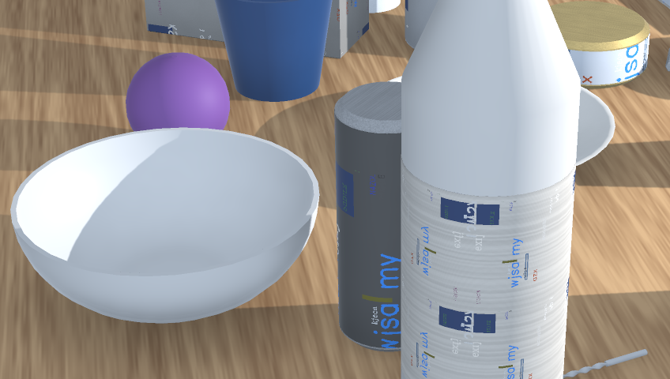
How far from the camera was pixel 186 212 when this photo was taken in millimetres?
926

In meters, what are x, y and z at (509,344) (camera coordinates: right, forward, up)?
(0.076, 0.690, -0.068)

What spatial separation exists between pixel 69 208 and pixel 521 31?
1.175 feet

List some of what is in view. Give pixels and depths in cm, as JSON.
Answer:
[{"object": "can", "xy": [604, 42], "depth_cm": 108.1}]

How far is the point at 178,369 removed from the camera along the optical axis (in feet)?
2.654

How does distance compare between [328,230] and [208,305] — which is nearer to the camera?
[208,305]

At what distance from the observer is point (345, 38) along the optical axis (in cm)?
115.4

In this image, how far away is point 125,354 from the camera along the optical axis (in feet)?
2.698

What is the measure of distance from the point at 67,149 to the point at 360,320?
0.305m

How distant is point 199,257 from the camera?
2.950 ft

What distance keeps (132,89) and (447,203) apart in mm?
382

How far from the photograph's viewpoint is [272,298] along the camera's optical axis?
86.7cm

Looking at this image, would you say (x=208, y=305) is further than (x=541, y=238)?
Yes

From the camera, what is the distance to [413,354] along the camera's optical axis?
2.346ft

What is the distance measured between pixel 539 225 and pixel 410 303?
0.245ft

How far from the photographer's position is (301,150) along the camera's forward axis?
1.024 meters

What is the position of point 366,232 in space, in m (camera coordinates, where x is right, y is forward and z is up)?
(0.016, 0.784, -0.021)

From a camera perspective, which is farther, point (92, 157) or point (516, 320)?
point (92, 157)
